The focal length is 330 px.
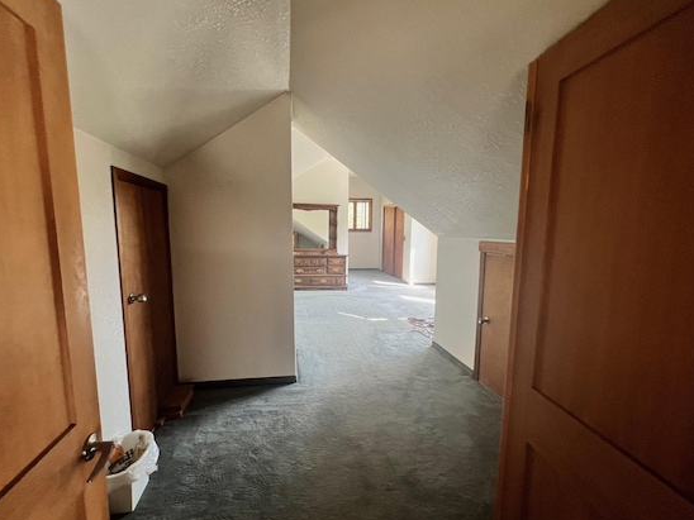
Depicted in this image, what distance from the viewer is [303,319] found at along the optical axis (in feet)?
16.3

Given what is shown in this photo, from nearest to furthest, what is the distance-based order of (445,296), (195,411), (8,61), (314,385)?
1. (8,61)
2. (195,411)
3. (314,385)
4. (445,296)

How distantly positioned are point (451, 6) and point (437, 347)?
11.0 feet

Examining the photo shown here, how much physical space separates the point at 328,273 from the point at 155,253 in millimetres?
5111

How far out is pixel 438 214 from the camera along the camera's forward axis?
3.15m

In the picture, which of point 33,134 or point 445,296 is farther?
point 445,296

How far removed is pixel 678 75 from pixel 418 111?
1.26 metres

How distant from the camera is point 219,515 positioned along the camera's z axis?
1526mm

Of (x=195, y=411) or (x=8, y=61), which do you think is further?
(x=195, y=411)

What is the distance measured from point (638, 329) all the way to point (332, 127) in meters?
2.70

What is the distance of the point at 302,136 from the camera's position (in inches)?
200

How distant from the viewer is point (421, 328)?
15.2 feet

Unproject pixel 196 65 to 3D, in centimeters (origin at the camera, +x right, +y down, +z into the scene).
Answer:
(-67, -86, 150)

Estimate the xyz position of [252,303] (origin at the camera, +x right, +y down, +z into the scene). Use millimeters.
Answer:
(-807, 373, 2788)

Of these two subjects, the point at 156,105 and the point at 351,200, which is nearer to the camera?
the point at 156,105

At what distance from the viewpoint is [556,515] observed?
92 cm

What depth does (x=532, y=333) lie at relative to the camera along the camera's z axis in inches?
40.3

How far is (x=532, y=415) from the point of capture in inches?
40.3

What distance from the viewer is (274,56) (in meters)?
1.88

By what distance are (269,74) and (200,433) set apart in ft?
7.83

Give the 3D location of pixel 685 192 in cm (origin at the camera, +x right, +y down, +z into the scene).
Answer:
(61, -12, 63)

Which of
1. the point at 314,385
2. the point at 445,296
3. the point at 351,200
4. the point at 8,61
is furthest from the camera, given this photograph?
the point at 351,200

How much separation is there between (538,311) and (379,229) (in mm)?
9709
